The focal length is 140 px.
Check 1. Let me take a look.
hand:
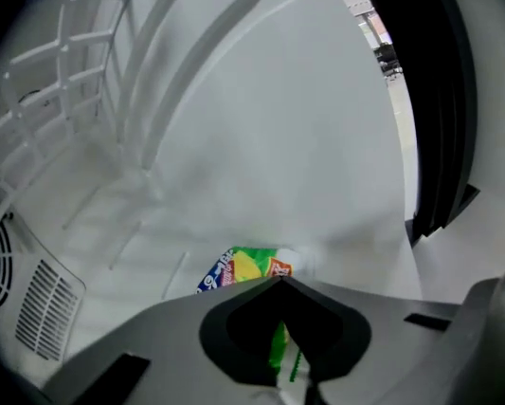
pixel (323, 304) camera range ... 5.8 cm.
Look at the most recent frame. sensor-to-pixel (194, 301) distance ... 6.9 cm.
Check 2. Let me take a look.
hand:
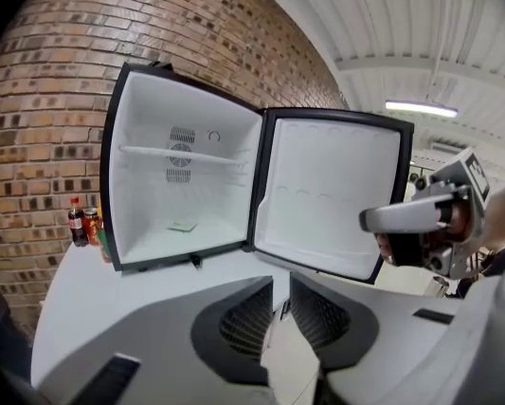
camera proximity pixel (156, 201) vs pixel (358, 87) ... Pixel (156, 201).
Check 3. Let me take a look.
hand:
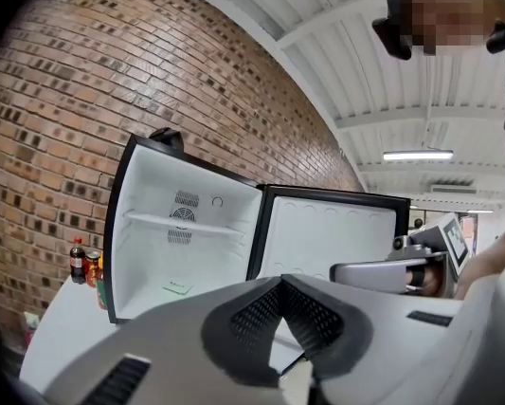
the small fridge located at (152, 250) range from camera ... 45.1 cm.
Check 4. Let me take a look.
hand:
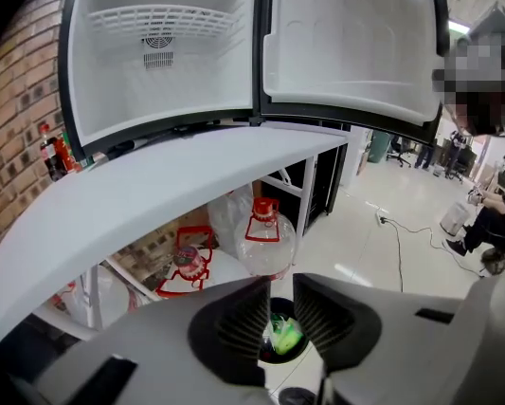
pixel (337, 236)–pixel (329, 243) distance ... 8.5 cm.
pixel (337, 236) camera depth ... 73.7 cm.
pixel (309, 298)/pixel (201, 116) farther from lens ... Pixel (201, 116).
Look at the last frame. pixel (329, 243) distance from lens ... 70.7 cm.
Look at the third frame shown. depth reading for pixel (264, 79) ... 87.5 cm.
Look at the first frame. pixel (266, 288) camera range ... 8.5 cm.
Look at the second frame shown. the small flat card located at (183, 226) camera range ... 48.1 cm.
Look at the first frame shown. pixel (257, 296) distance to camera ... 7.6 cm.
